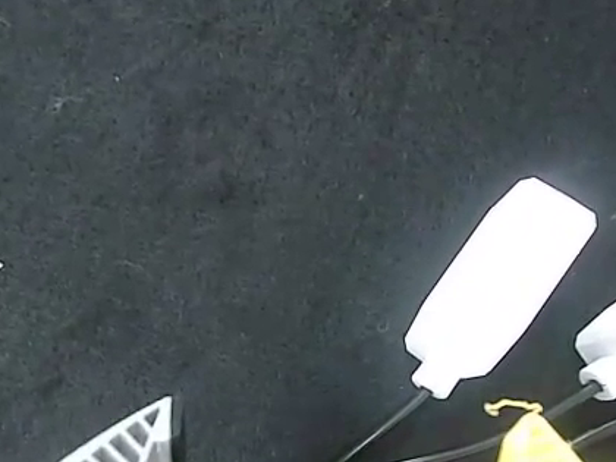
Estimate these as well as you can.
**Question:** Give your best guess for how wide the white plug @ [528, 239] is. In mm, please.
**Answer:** 23 mm

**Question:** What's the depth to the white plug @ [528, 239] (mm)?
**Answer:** 162 mm

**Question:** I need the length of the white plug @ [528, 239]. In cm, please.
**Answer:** 5.8 cm

